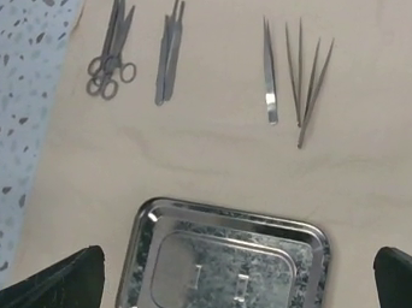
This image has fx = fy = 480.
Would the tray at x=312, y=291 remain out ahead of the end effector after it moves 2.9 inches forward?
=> Yes
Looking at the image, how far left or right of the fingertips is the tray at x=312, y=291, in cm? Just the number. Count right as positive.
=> +7.1
